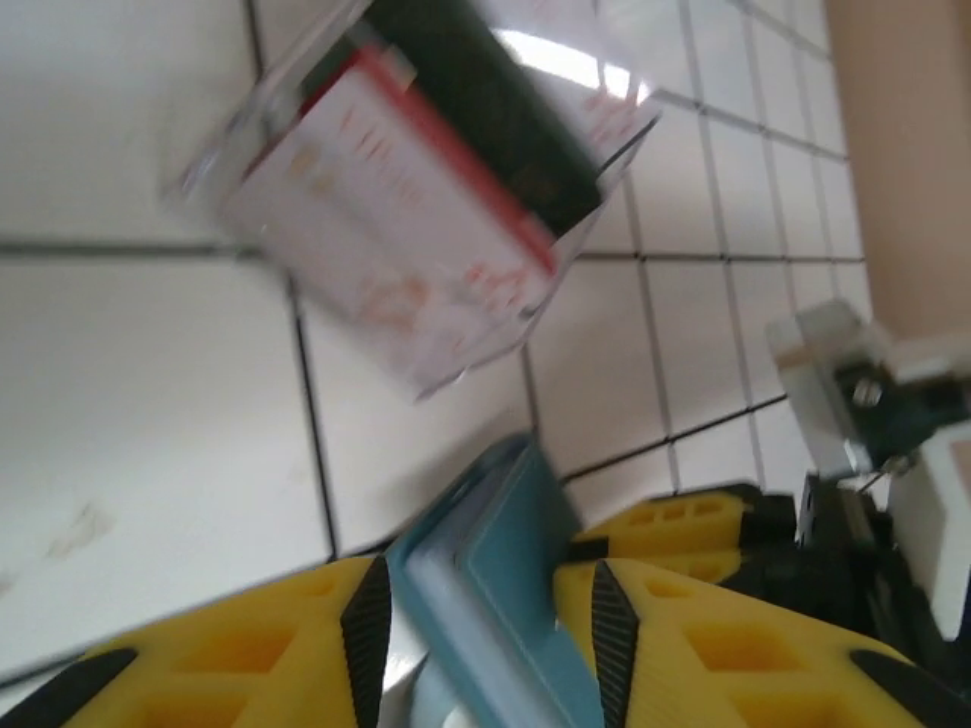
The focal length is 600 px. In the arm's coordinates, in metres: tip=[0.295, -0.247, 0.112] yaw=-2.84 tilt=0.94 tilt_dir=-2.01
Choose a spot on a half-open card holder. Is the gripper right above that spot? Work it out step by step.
Half-open card holder: pixel (501, 548)
Where the gripper would land: (237, 534)
Gap right in the image ~ 0.074 m
Gap up in the image ~ -0.006 m
Image right, in the arm's axes = (cos(yaw), sin(yaw)) = (cos(-2.84), sin(-2.84)) = (-0.955, -0.297)
Image up, in the arm's axes = (-sin(yaw), cos(yaw)) = (0.297, -0.955)
Move = gap right * image right + gap up * image up = 0.074 * (-0.955, -0.297) + (-0.006) * (0.297, -0.955) = (-0.072, -0.016) m
New position = tip + move = (0.295, -0.247) + (-0.072, -0.016) = (0.223, -0.263) m
Distance to move = sqrt((-0.072)**2 + (-0.016)**2) = 0.074 m
Lined up (within 0.02 m)? 0.074 >= 0.02, so no
